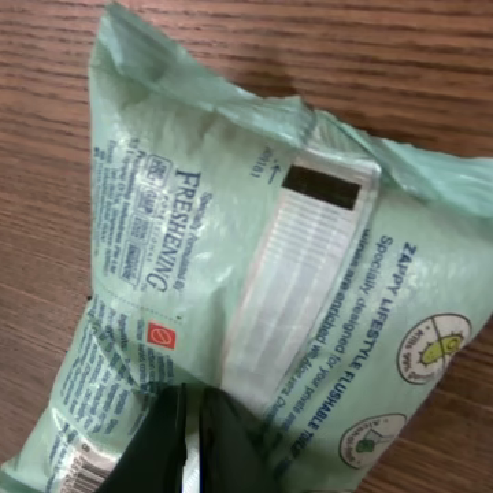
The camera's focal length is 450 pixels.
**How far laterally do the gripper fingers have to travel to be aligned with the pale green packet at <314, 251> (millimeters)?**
It comes to 20 mm to the right.

